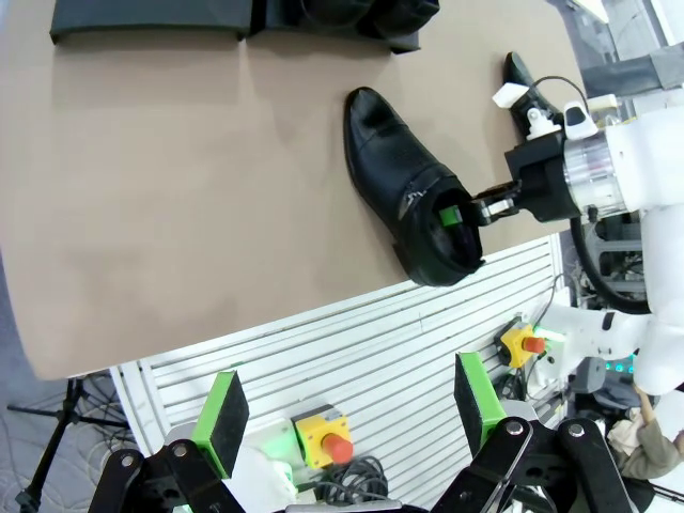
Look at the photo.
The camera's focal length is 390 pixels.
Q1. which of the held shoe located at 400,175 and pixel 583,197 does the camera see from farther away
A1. held shoe located at 400,175

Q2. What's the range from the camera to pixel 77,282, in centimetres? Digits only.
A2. 32.6

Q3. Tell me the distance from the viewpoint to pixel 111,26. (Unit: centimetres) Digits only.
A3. 27.6

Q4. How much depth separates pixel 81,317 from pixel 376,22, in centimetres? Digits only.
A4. 5.1

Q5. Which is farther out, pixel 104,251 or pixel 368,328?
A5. pixel 368,328

